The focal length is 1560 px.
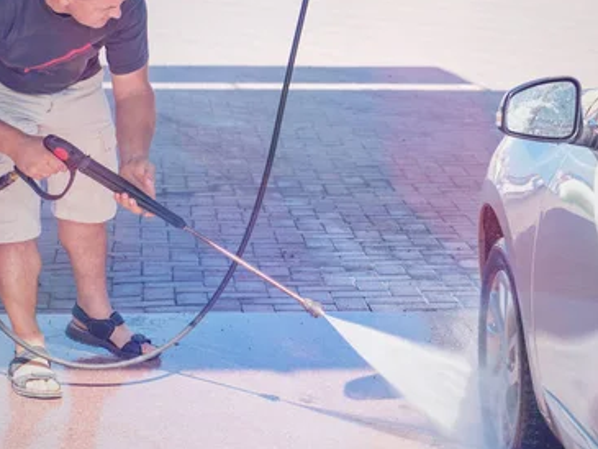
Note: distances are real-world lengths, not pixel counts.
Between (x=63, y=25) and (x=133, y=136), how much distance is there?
0.60 metres

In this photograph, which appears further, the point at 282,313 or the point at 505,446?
the point at 282,313

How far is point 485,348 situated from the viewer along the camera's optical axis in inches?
200

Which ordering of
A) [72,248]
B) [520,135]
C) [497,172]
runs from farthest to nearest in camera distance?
[72,248] → [497,172] → [520,135]

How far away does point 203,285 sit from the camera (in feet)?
22.4

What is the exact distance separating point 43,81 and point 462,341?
76.2 inches

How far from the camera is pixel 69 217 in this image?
562 cm

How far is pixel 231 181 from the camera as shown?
880 cm

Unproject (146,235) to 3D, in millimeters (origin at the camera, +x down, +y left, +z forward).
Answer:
(52, 753, 7764)

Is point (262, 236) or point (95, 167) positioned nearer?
point (95, 167)

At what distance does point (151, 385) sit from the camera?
221 inches

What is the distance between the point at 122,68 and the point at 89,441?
4.24ft

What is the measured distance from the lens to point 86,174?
514 cm

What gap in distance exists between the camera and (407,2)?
17681mm

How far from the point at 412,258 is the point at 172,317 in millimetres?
1461

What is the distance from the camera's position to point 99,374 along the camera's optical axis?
225 inches

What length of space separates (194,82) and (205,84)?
11cm

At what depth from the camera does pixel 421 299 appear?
665cm

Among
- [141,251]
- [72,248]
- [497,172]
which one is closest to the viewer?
[497,172]

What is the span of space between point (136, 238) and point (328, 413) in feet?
8.51

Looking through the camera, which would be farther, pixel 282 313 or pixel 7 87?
pixel 282 313

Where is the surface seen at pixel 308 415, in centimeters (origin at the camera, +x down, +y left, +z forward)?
(65, -3, 531)

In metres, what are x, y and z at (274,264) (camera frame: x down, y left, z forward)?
(0.18, 0.11, 7.16)
